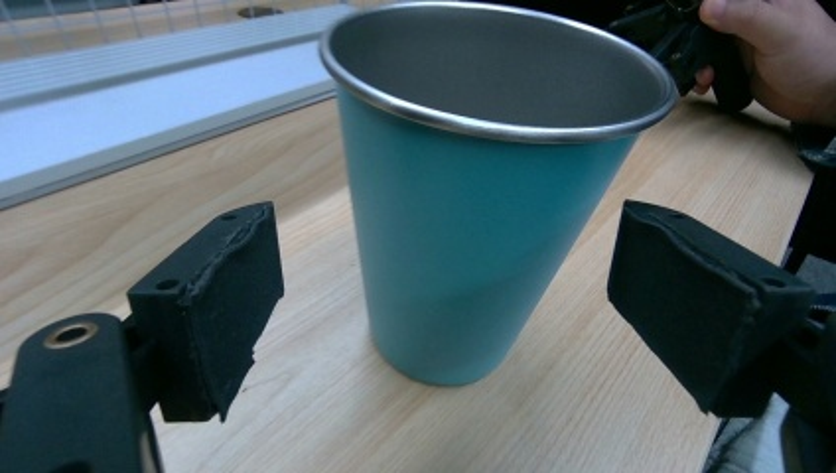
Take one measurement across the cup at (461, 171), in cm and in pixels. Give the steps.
Real size ≈ 6.9 cm
Endpoints: (337, 88), (571, 245)
Size in the image = √((571 - 337)² + (245 - 88)²) = 282 px
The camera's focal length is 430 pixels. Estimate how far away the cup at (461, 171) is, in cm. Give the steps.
Distance from the camera = focal length × real size / size in the image = 430 × 6.9 / 282 = 10.5 cm
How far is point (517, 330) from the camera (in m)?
0.147
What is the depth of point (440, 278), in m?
0.114
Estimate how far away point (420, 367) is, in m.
0.151
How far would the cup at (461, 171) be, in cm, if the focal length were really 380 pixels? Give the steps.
Distance from the camera = focal length × real size / size in the image = 380 × 6.9 / 282 = 9.3 cm
